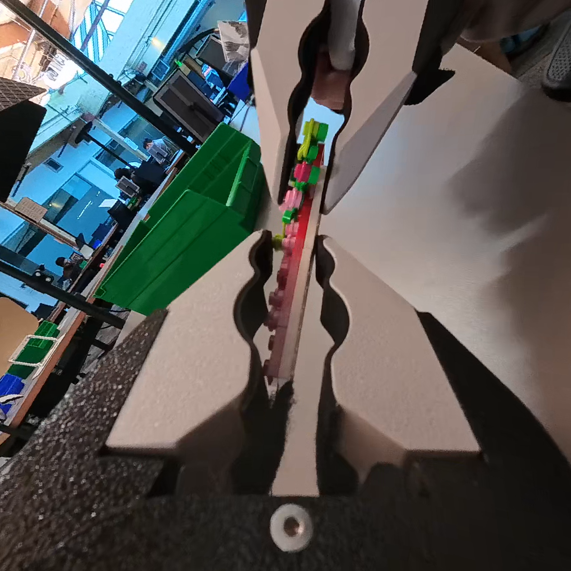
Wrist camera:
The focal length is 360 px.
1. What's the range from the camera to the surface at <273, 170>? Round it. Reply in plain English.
Estimated at 6 inches.
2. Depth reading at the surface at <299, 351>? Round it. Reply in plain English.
Roughly 10 inches.
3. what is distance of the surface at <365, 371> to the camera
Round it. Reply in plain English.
The depth is 3 inches.
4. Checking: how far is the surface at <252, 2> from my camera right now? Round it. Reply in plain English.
6 inches, roughly.
